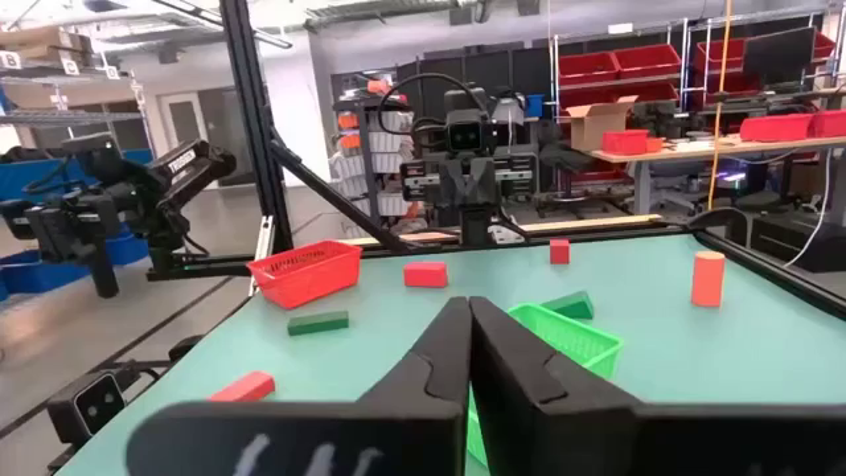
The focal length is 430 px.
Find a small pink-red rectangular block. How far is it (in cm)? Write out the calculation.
Position in the image: (424, 273)
Opposite edges: (403, 274), (446, 274)
Span in pixels = 446 - 403 = 43 px
Real span ~ 6.4 cm
Depth = focal length * real span / span in pixels = 430 * 6.4 / 43 = 64.0 cm
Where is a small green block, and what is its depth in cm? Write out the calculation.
Position in the image: (319, 323)
Opposite edges: (289, 327), (347, 318)
Span in pixels = sqrt((347 - 289)**2 + (327 - 318)**2) = 59 px
Real span ~ 7.3 cm
Depth = focal length * real span / span in pixels = 430 * 7.3 / 59 = 53.2 cm
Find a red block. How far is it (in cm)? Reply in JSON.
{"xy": [254, 385], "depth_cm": 41.3}
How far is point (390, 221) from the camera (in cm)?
290.7
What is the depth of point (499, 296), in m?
0.568
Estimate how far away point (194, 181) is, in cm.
79.0
